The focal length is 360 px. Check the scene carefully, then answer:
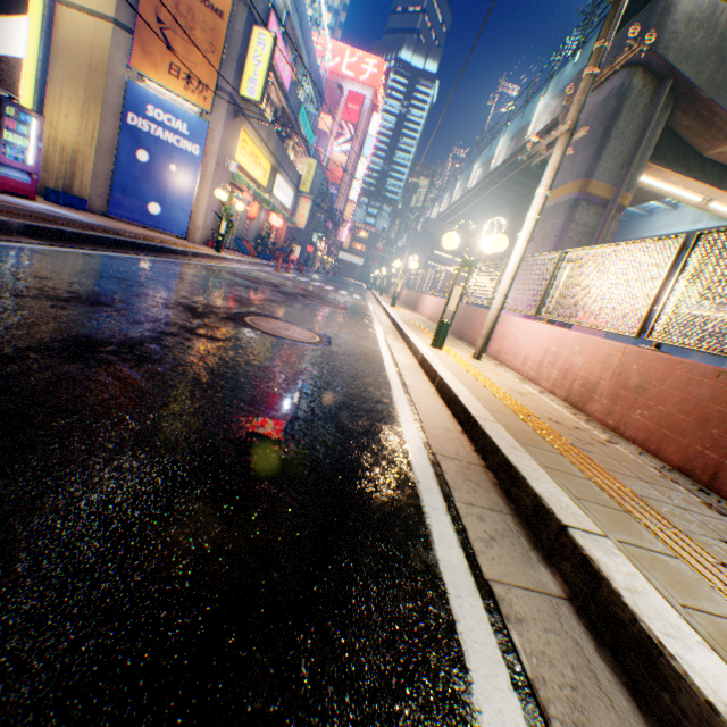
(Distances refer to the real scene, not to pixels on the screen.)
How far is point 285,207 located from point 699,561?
2945 cm

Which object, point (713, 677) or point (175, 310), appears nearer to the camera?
point (713, 677)

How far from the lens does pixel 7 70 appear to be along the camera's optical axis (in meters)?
8.52

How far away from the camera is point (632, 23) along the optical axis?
9469mm

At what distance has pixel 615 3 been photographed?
575cm

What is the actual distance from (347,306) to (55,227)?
755 centimetres

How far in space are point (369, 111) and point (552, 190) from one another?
191ft

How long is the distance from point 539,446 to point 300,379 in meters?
1.99

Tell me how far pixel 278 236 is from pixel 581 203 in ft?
75.9

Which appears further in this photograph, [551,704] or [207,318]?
[207,318]

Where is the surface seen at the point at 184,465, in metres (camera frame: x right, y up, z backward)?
(-0.77, -0.44, -1.57)

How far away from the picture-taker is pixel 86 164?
12.0 metres

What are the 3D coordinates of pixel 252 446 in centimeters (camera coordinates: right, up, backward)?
(-57, -43, -188)

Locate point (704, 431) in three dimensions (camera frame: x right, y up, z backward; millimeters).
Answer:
(2929, -580, -3119)

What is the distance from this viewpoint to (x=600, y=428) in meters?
4.12

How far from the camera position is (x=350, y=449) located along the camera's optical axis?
2.21 metres

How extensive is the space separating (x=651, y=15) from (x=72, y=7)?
1613cm

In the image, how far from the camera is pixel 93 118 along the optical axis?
1171cm

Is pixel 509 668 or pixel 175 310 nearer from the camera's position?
pixel 509 668

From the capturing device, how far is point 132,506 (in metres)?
1.27

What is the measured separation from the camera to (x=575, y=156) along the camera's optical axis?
34.3 feet

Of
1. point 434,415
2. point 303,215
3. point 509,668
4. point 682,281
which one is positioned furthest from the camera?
point 303,215

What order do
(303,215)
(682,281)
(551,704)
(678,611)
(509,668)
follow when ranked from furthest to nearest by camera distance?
(303,215) > (682,281) > (678,611) > (509,668) > (551,704)
